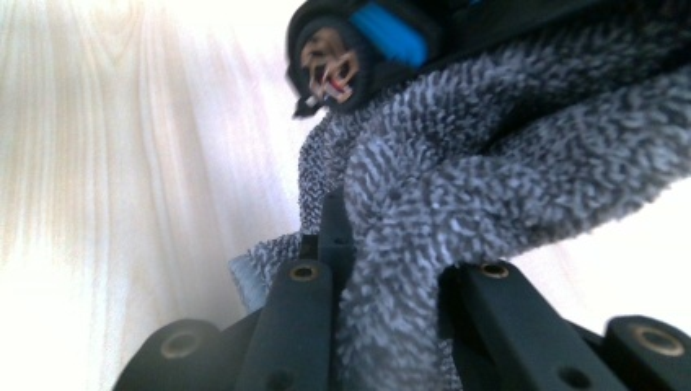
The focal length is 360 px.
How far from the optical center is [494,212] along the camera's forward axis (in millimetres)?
69

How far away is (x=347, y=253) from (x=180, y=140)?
0.151 m

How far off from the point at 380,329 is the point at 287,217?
115mm

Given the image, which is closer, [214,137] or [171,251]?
[171,251]

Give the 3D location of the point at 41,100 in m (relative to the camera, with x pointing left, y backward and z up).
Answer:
(0.171, -0.198, 0.053)

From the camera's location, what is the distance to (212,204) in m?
0.174

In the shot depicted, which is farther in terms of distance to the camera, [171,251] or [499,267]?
[171,251]

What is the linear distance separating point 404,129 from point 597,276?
16.1 cm

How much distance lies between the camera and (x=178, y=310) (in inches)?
5.75

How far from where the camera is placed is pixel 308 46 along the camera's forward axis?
0.086 metres

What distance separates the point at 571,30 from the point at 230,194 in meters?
0.155

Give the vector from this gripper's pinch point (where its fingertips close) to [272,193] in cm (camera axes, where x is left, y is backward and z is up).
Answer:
(4.6, -6.9, 0.8)

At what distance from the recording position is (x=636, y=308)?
170 mm

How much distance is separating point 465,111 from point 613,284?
0.162 meters

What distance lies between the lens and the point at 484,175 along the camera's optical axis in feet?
0.232

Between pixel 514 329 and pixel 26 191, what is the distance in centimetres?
21.1

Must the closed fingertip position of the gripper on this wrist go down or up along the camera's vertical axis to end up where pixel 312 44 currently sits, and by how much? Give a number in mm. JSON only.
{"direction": "up", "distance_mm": 43}

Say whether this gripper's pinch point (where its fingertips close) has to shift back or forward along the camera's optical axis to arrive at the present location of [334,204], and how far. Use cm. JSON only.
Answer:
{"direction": "back", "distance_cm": 1.9}

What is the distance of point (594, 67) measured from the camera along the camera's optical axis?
0.061 m

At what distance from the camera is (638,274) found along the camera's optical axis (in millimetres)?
180

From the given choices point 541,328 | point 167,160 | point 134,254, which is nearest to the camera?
point 541,328

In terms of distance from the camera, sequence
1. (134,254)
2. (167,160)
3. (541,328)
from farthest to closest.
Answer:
(167,160) → (134,254) → (541,328)

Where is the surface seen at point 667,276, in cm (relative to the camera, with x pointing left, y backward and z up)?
(-16.6, -18.1, -4.2)

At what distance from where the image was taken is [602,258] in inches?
7.19

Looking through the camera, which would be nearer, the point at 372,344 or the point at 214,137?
the point at 372,344

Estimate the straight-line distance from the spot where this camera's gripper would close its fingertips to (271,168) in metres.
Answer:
0.093

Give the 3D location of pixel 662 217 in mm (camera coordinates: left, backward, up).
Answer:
(-182, -202, -13)
